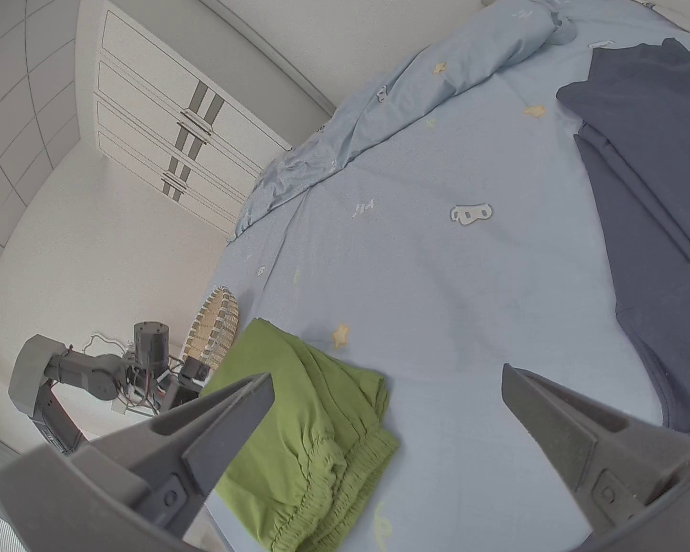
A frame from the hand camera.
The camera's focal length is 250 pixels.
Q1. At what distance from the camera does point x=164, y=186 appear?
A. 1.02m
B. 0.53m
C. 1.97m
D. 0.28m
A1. C

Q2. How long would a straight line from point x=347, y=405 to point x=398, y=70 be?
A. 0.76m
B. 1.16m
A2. A

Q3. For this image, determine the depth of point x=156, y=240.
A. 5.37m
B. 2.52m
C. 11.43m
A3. B

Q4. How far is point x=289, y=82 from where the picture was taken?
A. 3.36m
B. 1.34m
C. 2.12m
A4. B

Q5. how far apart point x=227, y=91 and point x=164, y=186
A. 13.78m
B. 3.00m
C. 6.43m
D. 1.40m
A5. D

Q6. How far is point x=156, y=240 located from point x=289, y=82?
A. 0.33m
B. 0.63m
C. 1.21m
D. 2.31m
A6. D

